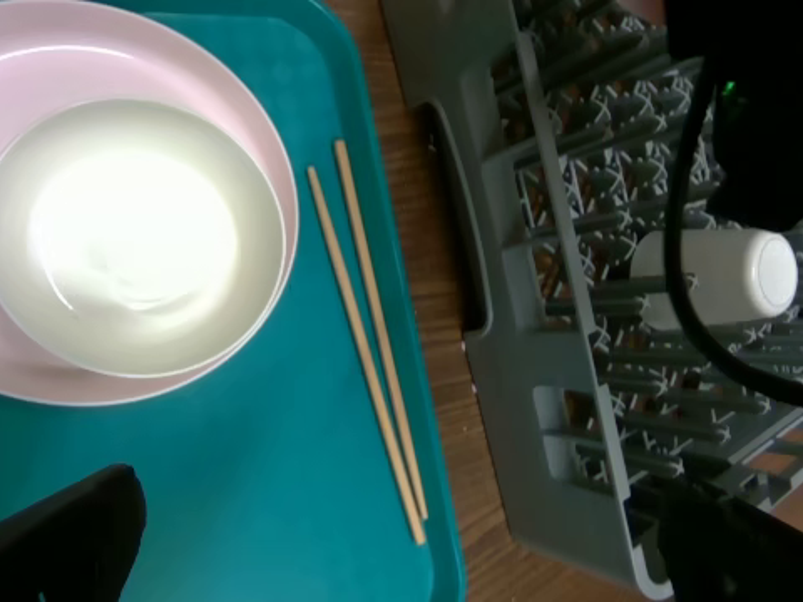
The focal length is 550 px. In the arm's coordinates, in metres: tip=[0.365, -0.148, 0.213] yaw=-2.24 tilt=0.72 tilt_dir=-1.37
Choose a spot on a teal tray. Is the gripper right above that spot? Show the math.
Teal tray: pixel (255, 454)
Spot straight below the gripper: (198, 392)
Gap right in the image ≈ 0.030 m
Gap up in the image ≈ -0.035 m
Image right, in the arm's axes = (cos(yaw), sin(yaw)) = (cos(-2.24), sin(-2.24)) = (-0.620, -0.784)
Image up, in the arm's axes = (-sin(yaw), cos(yaw)) = (0.784, -0.620)
Move = gap right × image right + gap up × image up = 0.030 × (-0.620, -0.784) + (-0.035) × (0.784, -0.620) = (-0.046, -0.002) m
New position = tip + move = (0.365, -0.148) + (-0.046, -0.002) = (0.319, -0.150) m
Length of the move = √((-0.046)² + (-0.002)²) = 0.046 m
Lined up (within 0.02 m)? 0.046 ≥ 0.02, so no
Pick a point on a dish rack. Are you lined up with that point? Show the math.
Dish rack: pixel (552, 350)
Spot straight below the gripper: (198, 392)
Gap right in the image ≈ 0.169 m
Gap up in the image ≈ 0.023 m
Image right, in the arm's axes = (cos(yaw), sin(yaw)) = (cos(-2.24), sin(-2.24)) = (-0.620, -0.784)
Image up, in the arm's axes = (-sin(yaw), cos(yaw)) = (0.784, -0.620)
Move = gap right × image right + gap up × image up = 0.169 × (-0.620, -0.784) + 0.023 × (0.784, -0.620) = (-0.087, -0.147) m
New position = tip + move = (0.365, -0.148) + (-0.087, -0.147) = (0.278, -0.295) m
Length of the move = √((-0.087)² + (-0.147)²) = 0.171 m
Lined up (within 0.02 m)? 0.171 ≥ 0.02, so no
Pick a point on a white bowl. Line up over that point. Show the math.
White bowl: pixel (131, 239)
Spot straight below the gripper: (198, 392)
Gap right in the image ≈ -0.035 m
Gap up in the image ≈ 0.075 m
Image right, in the arm's axes = (cos(yaw), sin(yaw)) = (cos(-2.24), sin(-2.24)) = (-0.620, -0.784)
Image up, in the arm's axes = (-sin(yaw), cos(yaw)) = (0.784, -0.620)
Move = gap right × image right + gap up × image up = -0.035 × (-0.620, -0.784) + 0.075 × (0.784, -0.620) = (0.081, -0.019) m
New position = tip + move = (0.365, -0.148) + (0.081, -0.019) = (0.446, -0.167) m
Length of the move = √(0.081² + (-0.019)²) = 0.083 m
Lined up before the move (within 0.02 m)? 0.083 ≥ 0.02, so no
